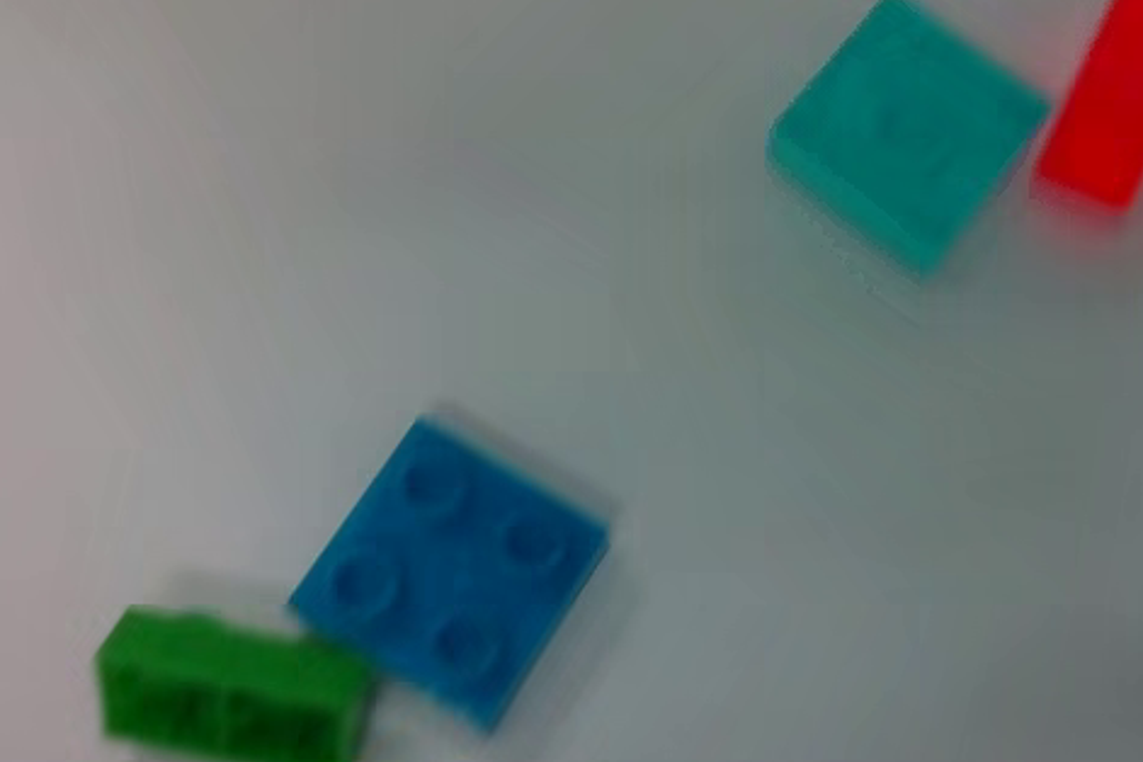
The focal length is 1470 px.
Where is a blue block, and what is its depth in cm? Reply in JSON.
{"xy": [455, 569], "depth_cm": 19.3}
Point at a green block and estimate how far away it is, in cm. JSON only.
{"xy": [207, 687], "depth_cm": 18.7}
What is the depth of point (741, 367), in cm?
21.7
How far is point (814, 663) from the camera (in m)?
0.204
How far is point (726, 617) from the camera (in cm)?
20.5
